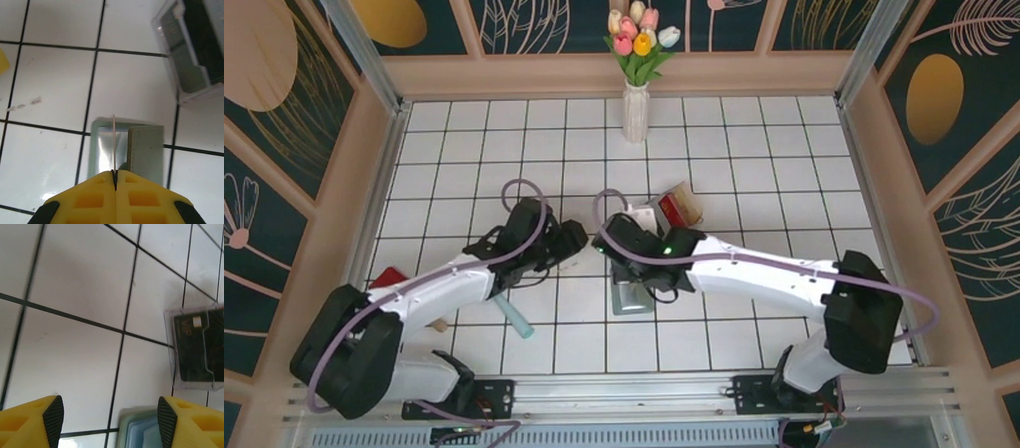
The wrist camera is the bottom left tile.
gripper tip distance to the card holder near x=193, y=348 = 0.169 m
